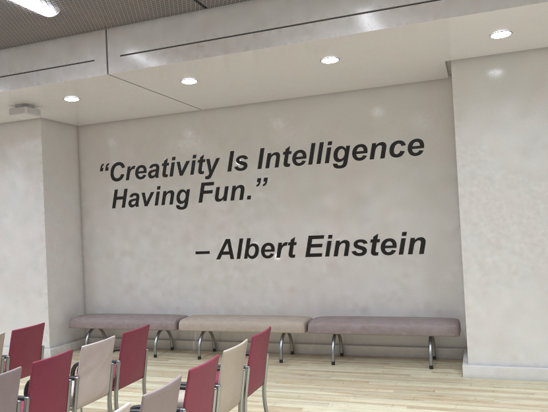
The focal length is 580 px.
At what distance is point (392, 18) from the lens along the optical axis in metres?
5.33

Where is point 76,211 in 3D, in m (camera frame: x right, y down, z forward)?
(-3.13, 0.09, 9.15)

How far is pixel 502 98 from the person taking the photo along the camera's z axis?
6.47 m

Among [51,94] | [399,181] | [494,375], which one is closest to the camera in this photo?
[494,375]

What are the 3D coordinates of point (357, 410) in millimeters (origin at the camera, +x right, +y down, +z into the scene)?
(779, 1918, 5515)

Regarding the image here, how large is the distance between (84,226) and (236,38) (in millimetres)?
4755

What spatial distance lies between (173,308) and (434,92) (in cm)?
478

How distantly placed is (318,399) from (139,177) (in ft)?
15.1

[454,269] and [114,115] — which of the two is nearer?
[454,269]

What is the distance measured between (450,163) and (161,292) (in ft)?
14.8

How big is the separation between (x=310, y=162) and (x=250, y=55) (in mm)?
2407

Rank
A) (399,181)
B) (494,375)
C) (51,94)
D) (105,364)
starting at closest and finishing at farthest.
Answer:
1. (105,364)
2. (494,375)
3. (51,94)
4. (399,181)

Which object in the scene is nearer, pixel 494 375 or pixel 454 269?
pixel 494 375

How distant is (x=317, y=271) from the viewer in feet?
26.2

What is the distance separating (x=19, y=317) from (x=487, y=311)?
6.50 m

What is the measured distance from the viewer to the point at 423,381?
6413mm

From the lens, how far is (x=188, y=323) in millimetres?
7974

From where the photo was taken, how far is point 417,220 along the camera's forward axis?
7568 mm

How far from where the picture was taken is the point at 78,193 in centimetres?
922

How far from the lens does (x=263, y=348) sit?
4943 mm

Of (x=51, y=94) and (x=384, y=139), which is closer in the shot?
(x=51, y=94)

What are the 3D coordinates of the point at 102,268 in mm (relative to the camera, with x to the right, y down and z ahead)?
(-2704, 983, 9119)

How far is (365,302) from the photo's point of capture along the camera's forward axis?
25.5ft
